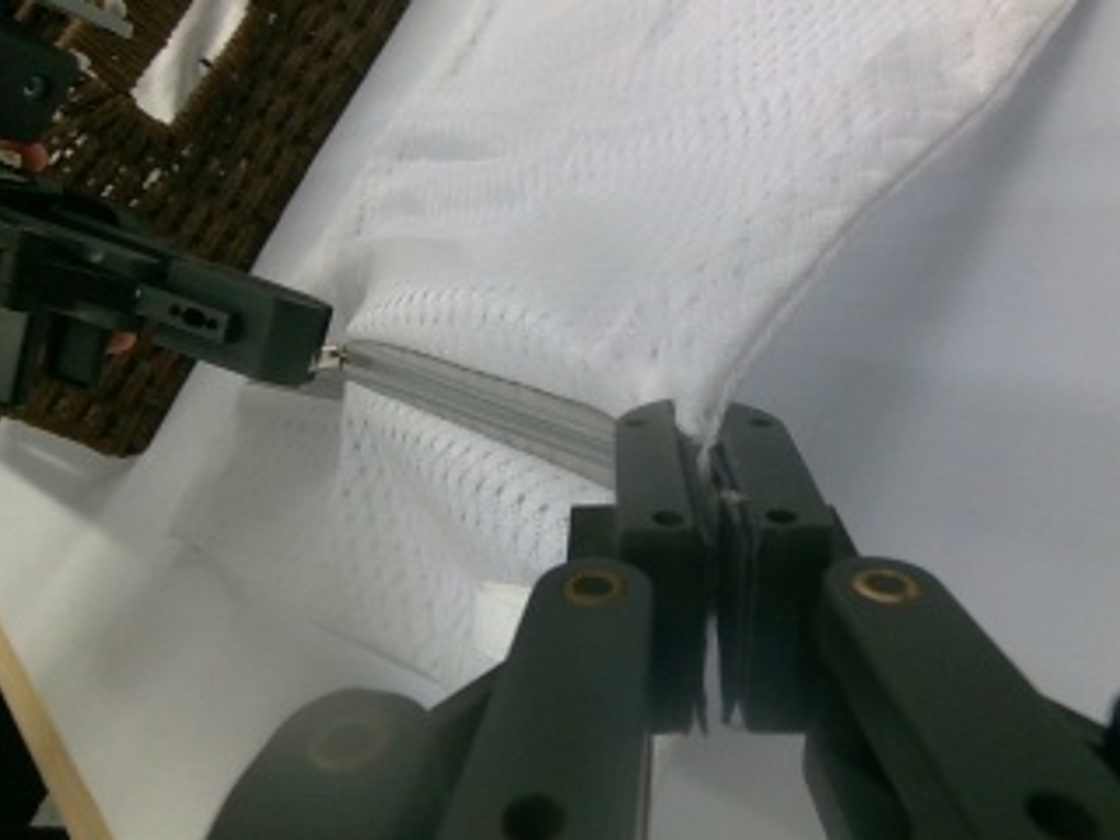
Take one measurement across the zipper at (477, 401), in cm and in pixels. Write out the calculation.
True span ≈ 1.5 cm
Edge pixels: (465, 430), (488, 375)
Span in pixels = sqrt((488 - 465)^2 + (430 - 375)^2) = 60 px
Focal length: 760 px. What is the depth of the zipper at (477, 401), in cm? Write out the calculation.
Depth = focal length * true span / span in pixels = 760 * 1.5 / 60 = 19.0 cm
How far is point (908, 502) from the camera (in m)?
0.139
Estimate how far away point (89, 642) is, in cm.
31.1
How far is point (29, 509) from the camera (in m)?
0.426
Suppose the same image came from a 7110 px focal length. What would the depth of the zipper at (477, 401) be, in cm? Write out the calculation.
Depth = focal length * true span / span in pixels = 7110 * 1.5 / 60 = 177.8 cm
